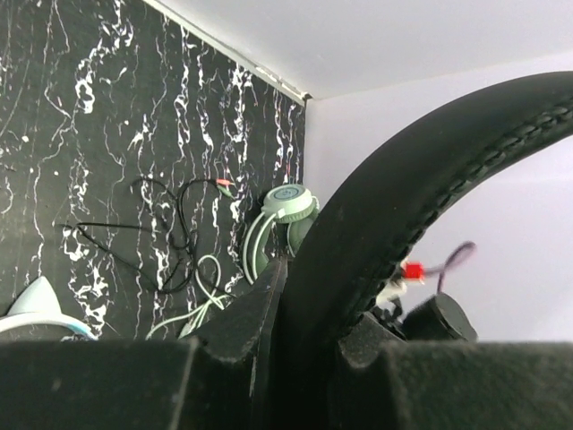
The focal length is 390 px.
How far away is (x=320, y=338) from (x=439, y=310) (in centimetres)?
37.2

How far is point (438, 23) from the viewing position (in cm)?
67.5

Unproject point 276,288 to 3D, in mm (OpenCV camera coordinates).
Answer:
(-3, 21, 109)

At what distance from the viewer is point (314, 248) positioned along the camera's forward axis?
8.8cm

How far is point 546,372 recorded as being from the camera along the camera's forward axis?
3.1 centimetres

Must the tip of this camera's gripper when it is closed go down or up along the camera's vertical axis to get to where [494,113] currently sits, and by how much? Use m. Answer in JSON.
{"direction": "up", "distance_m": 0.039}

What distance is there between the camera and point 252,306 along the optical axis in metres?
0.097

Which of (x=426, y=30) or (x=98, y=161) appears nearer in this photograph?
(x=98, y=161)

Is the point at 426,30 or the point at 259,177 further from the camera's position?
the point at 259,177

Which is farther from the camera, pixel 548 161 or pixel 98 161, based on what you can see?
pixel 548 161

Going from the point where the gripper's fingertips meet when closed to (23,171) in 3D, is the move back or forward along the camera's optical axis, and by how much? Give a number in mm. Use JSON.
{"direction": "forward", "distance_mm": 303}

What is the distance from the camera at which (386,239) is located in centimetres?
7.3

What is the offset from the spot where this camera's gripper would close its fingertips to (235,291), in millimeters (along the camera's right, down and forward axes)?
(-99, 125, 586)

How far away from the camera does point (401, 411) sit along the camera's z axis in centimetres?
3.0

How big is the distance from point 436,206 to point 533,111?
0.026 m

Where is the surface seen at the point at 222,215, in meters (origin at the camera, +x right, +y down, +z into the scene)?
(-0.116, 0.001, 0.716)

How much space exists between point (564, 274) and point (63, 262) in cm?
79.4

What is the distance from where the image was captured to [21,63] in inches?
17.90

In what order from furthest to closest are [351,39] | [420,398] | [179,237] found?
[351,39]
[179,237]
[420,398]

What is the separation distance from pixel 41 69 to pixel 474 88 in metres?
0.765

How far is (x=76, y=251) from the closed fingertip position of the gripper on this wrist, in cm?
44.0

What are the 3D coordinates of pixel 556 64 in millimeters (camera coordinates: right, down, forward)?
(521, -291, 717)

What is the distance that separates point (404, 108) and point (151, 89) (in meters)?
0.550

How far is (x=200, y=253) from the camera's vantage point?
2.190 feet

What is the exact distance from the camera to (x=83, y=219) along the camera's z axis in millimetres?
506

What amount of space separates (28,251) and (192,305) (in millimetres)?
264

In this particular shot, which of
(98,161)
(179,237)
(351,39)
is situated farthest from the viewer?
(351,39)
